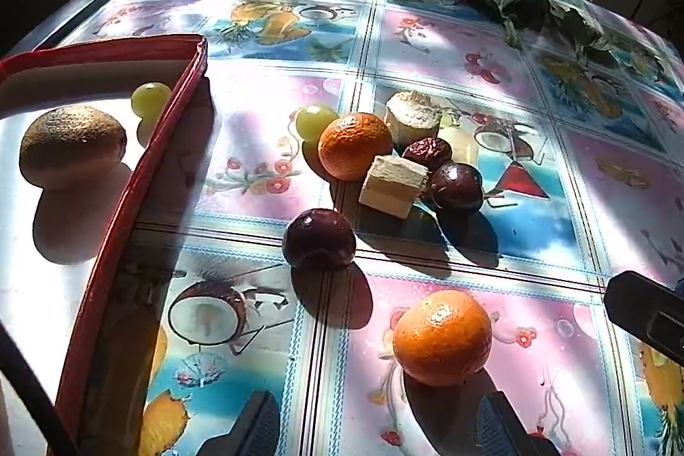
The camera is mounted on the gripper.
### If the photo were read like a map with north at the top, which of the green grape seen at <313, 119> or the dark plum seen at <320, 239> would be further north?
The green grape.

### Trimming the image from the bottom edge upward, which of the dark plum or the green grape seen at <313, 119> stays visible longer?
The green grape.

